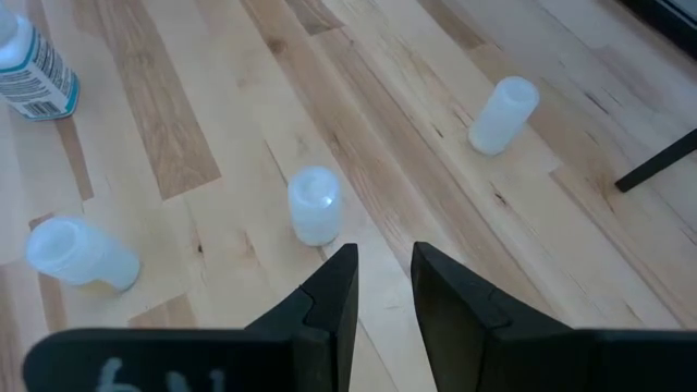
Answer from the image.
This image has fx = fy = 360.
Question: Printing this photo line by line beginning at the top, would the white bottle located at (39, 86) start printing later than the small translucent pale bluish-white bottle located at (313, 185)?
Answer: No

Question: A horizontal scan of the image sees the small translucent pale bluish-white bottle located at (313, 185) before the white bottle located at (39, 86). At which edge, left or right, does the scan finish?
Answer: Left

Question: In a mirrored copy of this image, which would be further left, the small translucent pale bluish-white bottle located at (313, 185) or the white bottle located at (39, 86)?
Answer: The small translucent pale bluish-white bottle

